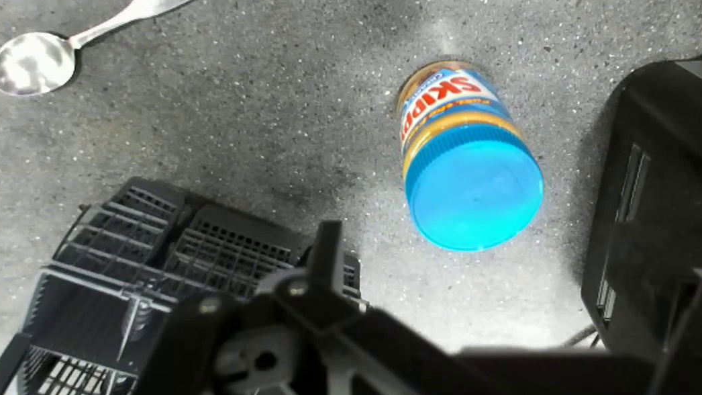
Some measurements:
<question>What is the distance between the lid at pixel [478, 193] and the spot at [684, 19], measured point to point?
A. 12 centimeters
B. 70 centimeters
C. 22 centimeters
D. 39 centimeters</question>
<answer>C</answer>
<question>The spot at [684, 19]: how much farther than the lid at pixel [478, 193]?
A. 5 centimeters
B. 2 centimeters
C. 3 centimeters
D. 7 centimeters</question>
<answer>D</answer>
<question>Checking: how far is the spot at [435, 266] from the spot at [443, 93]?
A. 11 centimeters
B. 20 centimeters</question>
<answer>B</answer>
